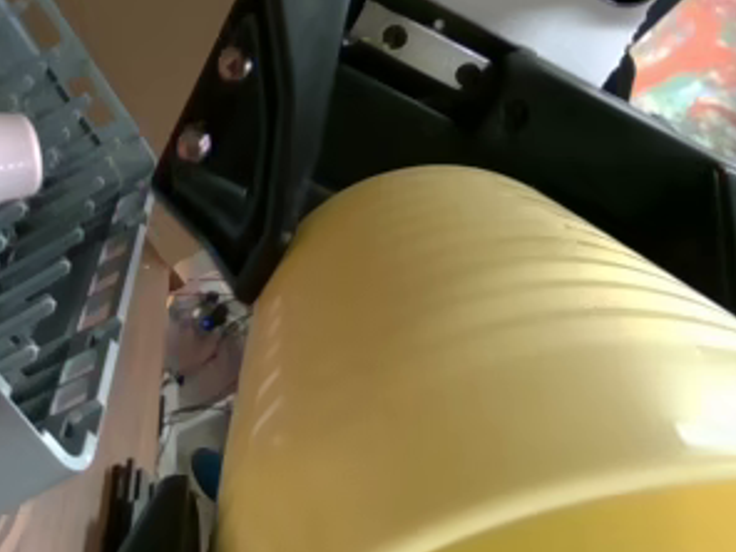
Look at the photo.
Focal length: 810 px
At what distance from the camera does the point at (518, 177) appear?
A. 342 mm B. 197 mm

B.

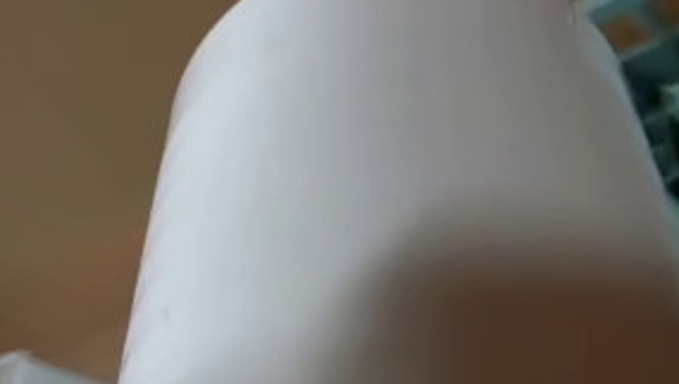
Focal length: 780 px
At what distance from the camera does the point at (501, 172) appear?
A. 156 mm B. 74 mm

B.

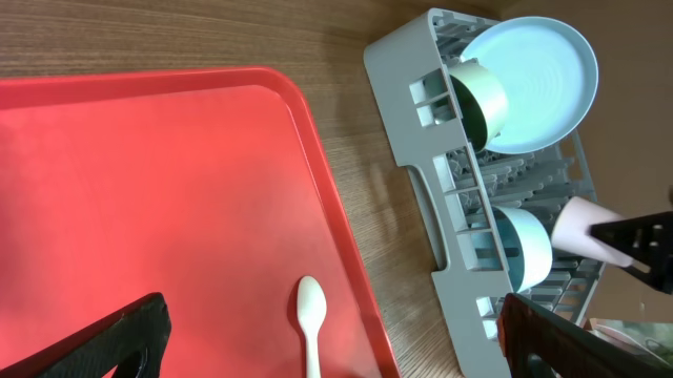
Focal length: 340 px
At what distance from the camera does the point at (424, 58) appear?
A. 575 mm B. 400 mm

B.

